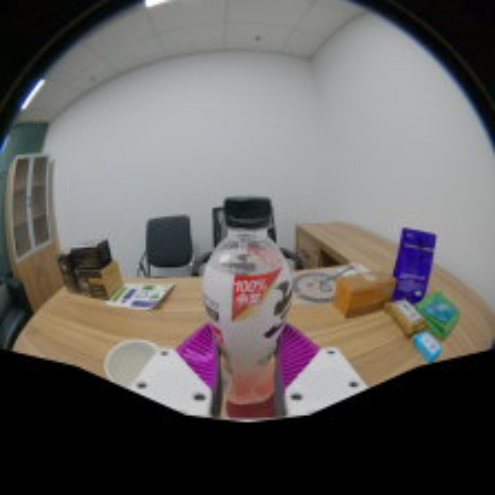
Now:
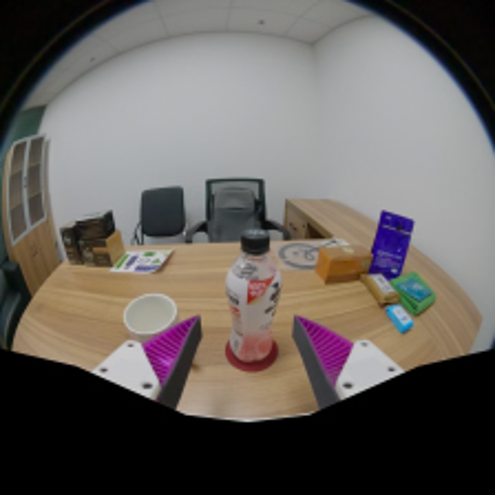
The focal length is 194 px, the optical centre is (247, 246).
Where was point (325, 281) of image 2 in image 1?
[346, 315]
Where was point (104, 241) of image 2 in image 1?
[100, 273]
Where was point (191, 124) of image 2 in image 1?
[195, 151]
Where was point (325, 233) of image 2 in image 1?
[341, 259]
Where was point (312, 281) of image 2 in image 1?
[331, 317]
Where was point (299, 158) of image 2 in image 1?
[307, 181]
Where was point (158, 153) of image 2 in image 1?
[163, 181]
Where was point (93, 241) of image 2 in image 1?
[89, 271]
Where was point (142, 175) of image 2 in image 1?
[148, 204]
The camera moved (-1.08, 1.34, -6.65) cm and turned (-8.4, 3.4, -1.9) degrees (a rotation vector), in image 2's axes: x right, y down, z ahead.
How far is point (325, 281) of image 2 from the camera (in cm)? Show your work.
Match in image 1: (346, 315)
Lens distortion: too large to triangulate
Depth by eye ≈ 46.7 cm
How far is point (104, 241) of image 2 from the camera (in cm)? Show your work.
Match in image 1: (100, 273)
Lens distortion: too large to triangulate
Depth by eye ≈ 46.8 cm
